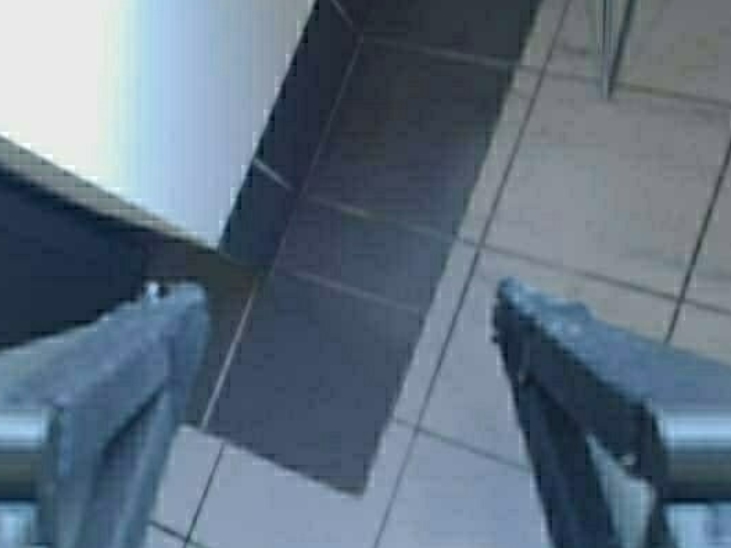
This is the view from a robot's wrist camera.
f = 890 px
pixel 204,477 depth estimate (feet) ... 4.6
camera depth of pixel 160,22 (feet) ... 3.2
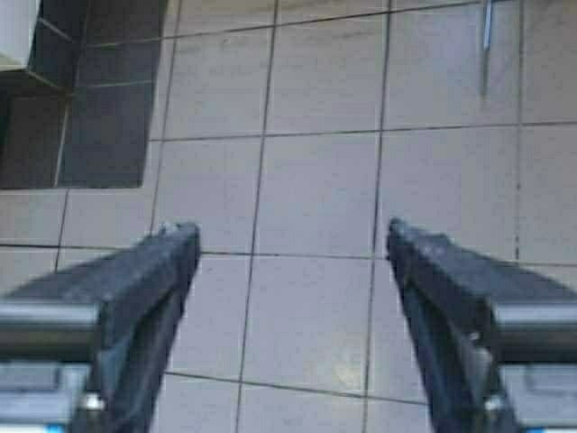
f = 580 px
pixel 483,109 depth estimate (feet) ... 4.1
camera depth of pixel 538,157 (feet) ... 3.9
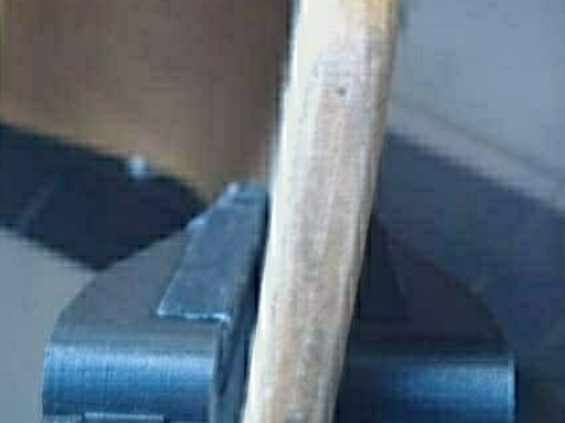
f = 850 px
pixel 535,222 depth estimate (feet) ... 3.4
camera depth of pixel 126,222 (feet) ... 3.6
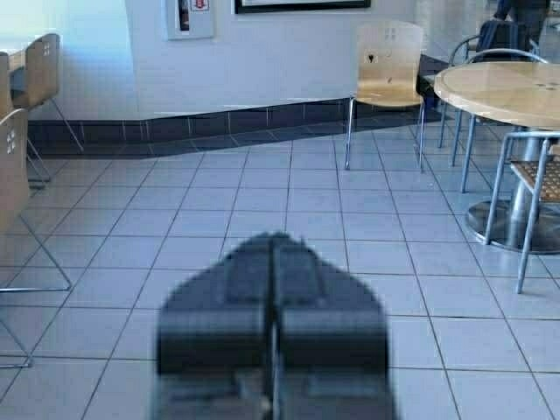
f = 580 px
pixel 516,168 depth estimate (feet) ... 7.3
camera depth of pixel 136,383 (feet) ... 5.8
